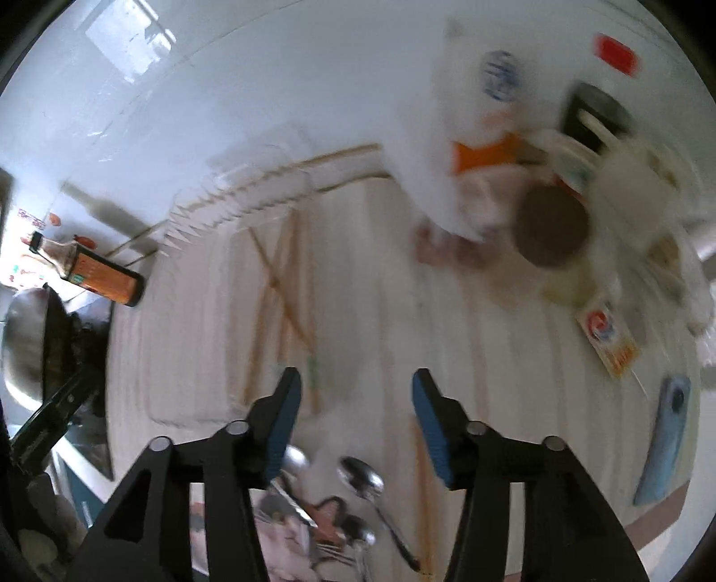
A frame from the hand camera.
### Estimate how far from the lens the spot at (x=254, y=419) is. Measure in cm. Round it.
That's 8 centimetres.

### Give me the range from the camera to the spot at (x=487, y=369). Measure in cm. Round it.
Approximately 23 centimetres.

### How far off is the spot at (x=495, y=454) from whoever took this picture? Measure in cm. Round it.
It's about 6 centimetres away.

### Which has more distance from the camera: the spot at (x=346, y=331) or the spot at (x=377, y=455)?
The more distant is the spot at (x=346, y=331).

